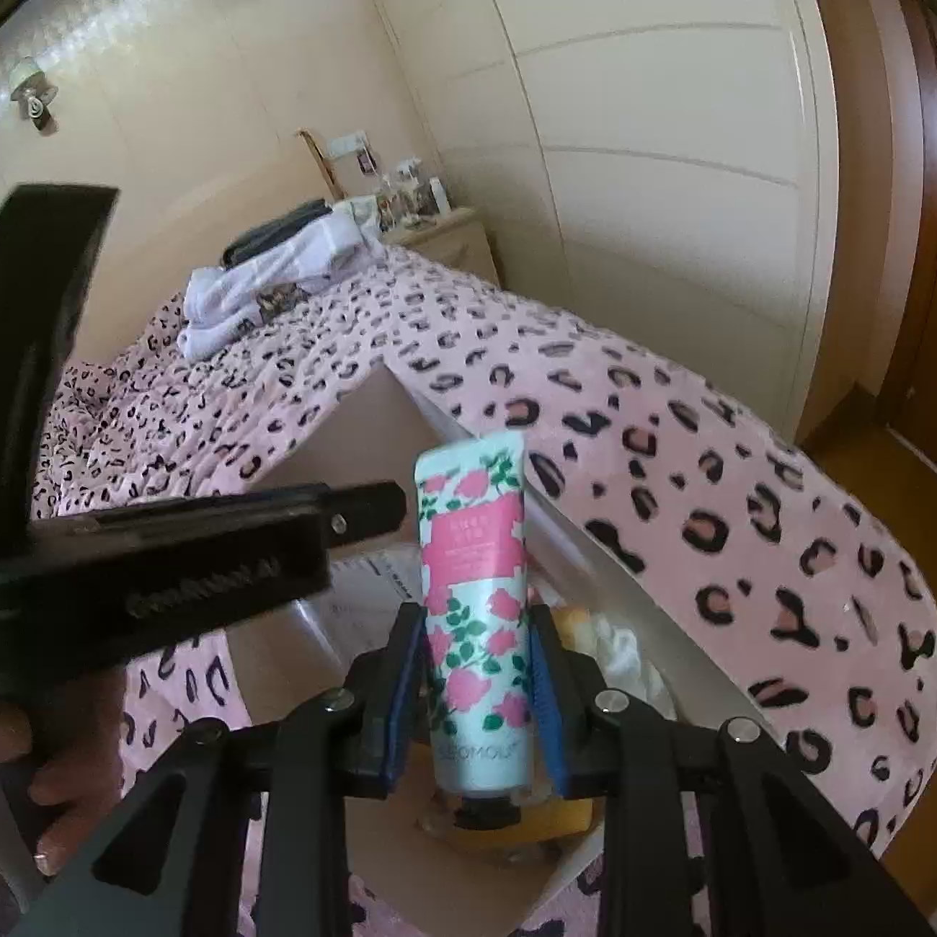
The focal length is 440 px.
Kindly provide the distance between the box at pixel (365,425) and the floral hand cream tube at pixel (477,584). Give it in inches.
Roughly 4.2 inches.
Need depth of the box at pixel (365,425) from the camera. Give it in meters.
Somewhere near 0.192 meters.
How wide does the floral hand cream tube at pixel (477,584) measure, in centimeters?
2.6 centimeters or so.
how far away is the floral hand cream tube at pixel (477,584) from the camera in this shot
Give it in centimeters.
11.3 centimeters.
